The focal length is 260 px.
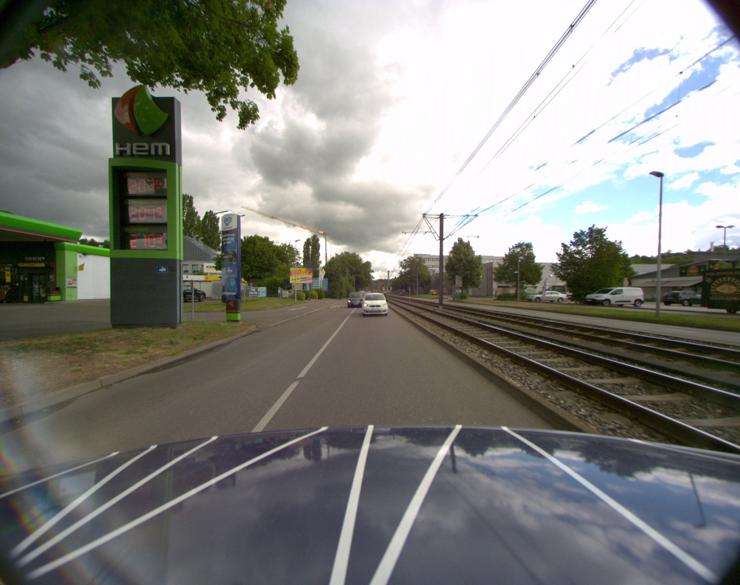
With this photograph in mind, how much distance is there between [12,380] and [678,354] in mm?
13534

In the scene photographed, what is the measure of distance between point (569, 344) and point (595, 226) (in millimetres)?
27325

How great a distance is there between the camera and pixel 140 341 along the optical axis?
7.03 m

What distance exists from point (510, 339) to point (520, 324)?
5504mm

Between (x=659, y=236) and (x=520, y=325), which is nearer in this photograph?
(x=520, y=325)

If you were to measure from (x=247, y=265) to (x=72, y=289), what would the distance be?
45.5ft

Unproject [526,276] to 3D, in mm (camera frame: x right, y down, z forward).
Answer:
(22921, -2845, 38468)

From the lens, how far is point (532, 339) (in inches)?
324

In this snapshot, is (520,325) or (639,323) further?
(639,323)

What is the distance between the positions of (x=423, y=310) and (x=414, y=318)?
5950mm

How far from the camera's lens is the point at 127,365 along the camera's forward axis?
5.43 m

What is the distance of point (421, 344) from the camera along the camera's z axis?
801 centimetres

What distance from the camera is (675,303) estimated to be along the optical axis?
28319 millimetres

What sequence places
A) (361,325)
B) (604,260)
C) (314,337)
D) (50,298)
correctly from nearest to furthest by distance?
(314,337), (361,325), (50,298), (604,260)

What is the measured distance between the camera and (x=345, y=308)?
26399mm

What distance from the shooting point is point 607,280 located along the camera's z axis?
2562 cm

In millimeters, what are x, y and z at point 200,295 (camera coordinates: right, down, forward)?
(-16440, -29, 25041)

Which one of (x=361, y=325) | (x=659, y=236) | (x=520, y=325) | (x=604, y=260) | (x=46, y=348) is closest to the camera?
(x=46, y=348)

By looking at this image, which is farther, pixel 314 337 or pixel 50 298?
pixel 50 298

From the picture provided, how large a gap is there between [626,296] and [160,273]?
34.0 m

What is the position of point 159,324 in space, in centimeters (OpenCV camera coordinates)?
(-677, 93, 831)

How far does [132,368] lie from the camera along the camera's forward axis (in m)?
5.35

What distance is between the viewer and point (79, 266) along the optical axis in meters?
19.2
